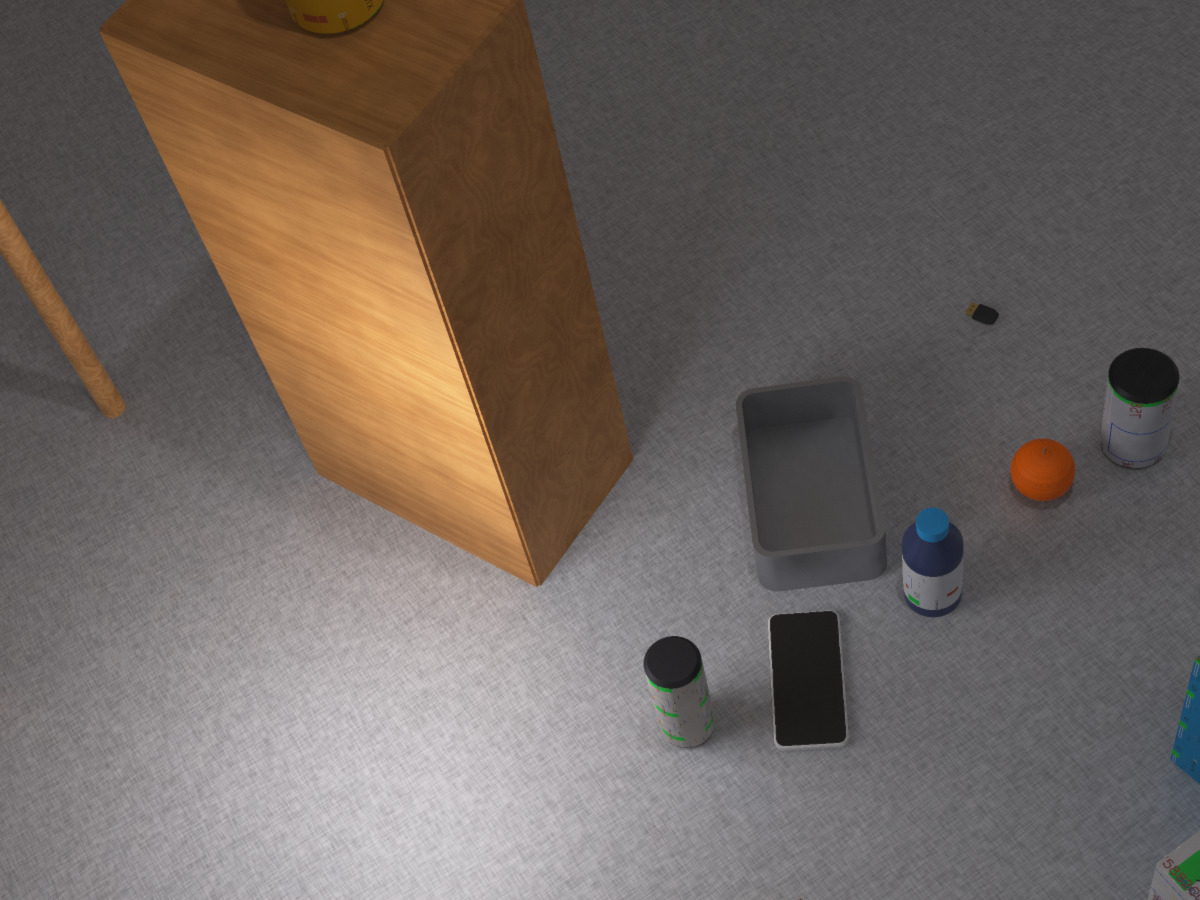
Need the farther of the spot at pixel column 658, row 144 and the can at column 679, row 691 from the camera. The spot at pixel column 658, row 144 sits farther back.
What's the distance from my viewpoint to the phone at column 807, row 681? That's 1.81 m.
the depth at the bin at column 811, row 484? I'd say 1.94 m.
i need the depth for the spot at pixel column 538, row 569 I'd say 1.91 m.
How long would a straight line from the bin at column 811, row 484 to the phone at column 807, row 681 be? Estimated: 0.23 m.
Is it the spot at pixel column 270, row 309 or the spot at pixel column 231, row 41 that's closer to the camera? The spot at pixel column 231, row 41.
